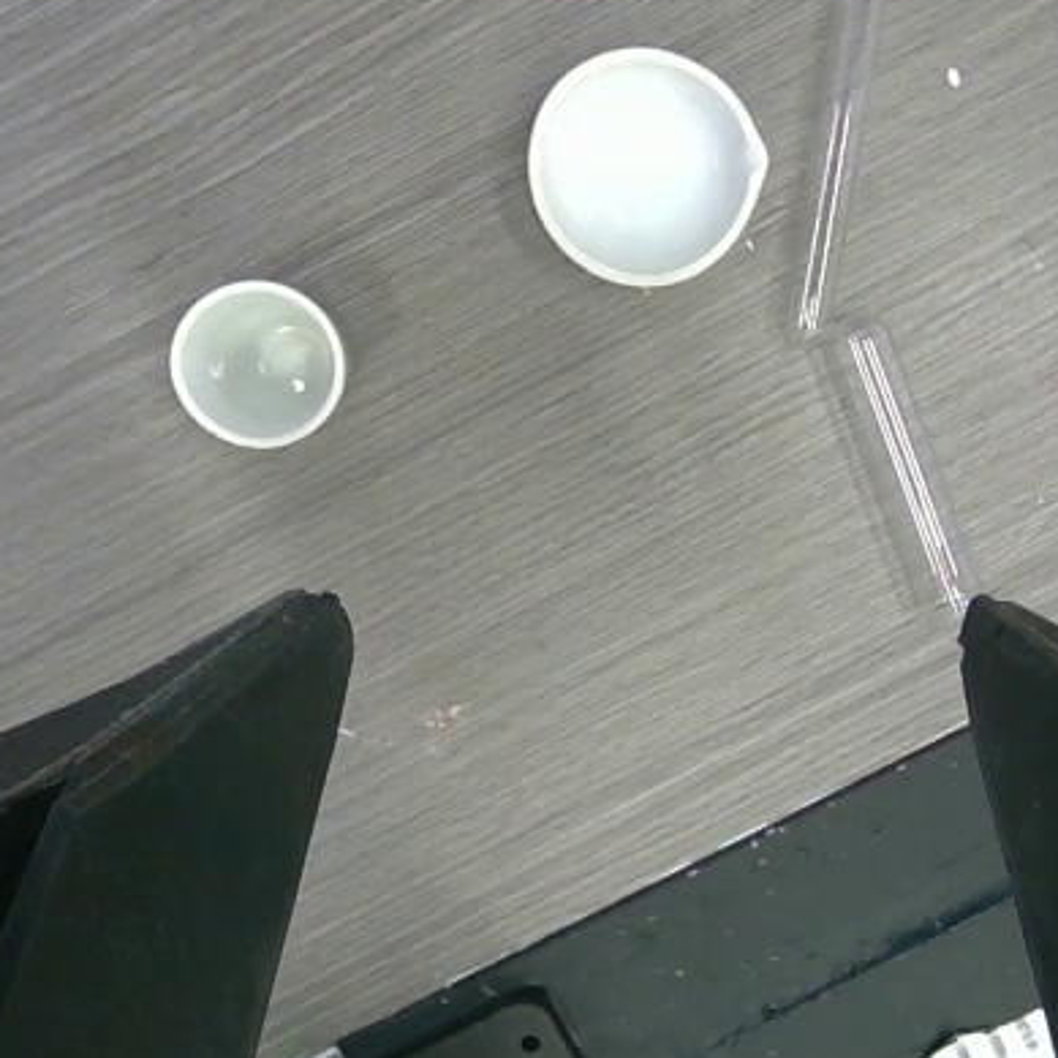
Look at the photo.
**How broad is the small white cup at (254, 360)? Roughly is fine.**
5 cm

